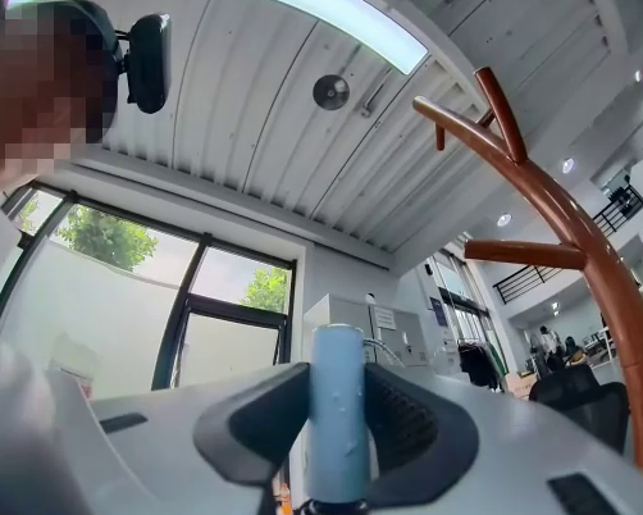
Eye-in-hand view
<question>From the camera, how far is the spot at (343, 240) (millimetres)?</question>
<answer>about 2176 millimetres</answer>
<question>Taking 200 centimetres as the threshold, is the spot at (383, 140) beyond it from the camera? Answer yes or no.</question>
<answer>no</answer>
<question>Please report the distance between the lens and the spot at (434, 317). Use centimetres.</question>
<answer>about 186 centimetres</answer>
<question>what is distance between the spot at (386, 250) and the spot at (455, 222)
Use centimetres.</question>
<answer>about 99 centimetres</answer>
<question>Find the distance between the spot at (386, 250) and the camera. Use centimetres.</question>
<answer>about 255 centimetres</answer>
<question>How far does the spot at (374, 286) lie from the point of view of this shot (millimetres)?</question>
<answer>about 2174 millimetres</answer>
